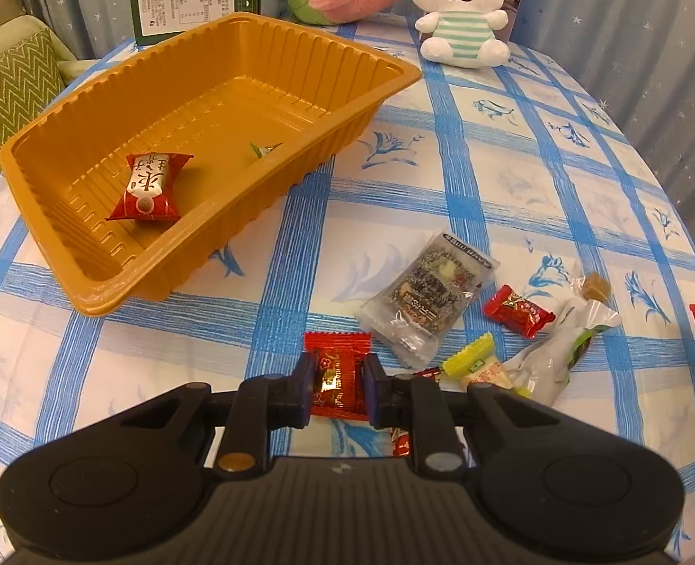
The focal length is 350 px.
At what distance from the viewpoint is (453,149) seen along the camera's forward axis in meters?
0.287

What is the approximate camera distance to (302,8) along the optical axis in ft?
1.313

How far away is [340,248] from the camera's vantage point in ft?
0.716

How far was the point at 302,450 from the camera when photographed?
154mm

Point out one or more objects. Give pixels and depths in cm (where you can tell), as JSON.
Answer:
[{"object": "orange tray", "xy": [90, 279], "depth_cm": 11.8}, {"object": "yellow-green sweet", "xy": [475, 365], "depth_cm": 17.2}, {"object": "small green sweet", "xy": [262, 149]}, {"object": "small red snack packet", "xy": [335, 383], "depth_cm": 14.4}, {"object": "grey packet", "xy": [426, 298], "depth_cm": 18.1}, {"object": "clear wrapper", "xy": [567, 335]}]

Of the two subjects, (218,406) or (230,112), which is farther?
(230,112)

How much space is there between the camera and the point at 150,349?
0.169m

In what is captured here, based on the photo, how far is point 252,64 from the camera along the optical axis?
0.983ft

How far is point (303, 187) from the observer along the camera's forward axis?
0.795 feet

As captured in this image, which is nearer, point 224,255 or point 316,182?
point 224,255

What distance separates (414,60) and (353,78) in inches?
7.50

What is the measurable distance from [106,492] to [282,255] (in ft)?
0.578

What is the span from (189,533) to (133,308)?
0.568 feet

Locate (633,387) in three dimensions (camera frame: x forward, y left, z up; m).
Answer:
(0.183, -0.205, -0.077)

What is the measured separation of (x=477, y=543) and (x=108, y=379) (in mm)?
190

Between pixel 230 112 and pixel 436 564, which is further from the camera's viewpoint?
pixel 230 112

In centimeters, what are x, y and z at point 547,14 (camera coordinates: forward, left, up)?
(48.9, -42.6, 55.9)

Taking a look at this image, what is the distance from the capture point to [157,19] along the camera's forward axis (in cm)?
34.2
